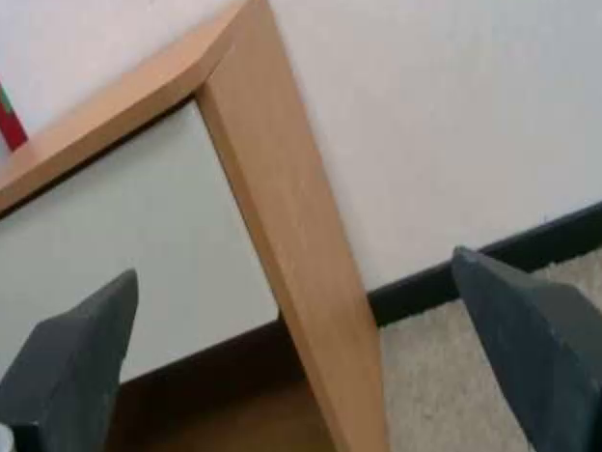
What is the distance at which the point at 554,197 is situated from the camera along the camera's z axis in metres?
0.699

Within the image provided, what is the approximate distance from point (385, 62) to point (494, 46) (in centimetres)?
13.6

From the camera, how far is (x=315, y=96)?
2.181ft

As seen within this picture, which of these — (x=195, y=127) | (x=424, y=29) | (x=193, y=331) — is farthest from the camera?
(x=424, y=29)

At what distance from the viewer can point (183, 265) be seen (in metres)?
0.379

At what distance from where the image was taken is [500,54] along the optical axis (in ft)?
2.064

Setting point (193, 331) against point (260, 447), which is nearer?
point (193, 331)

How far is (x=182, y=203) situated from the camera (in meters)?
0.358

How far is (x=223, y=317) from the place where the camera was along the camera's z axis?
0.396 metres

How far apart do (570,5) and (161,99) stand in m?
0.528

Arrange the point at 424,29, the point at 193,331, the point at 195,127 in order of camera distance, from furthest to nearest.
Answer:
the point at 424,29 → the point at 193,331 → the point at 195,127

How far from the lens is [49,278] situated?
0.387 metres

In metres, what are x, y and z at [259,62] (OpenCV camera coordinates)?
(-0.044, -0.128, 0.492)

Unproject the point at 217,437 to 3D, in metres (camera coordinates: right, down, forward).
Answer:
(-0.122, 0.229, 0.670)

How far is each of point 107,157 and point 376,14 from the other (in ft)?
1.320

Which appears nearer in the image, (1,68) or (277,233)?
(277,233)

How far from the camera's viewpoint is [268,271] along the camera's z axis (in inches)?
15.12

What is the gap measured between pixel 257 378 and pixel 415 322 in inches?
10.29

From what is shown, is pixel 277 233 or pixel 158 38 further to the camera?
pixel 158 38

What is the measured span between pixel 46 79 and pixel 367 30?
47.1 centimetres

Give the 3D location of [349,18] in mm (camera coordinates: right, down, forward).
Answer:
(62, -201, 623)

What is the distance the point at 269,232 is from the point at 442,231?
42.3cm

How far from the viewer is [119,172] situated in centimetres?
34.8
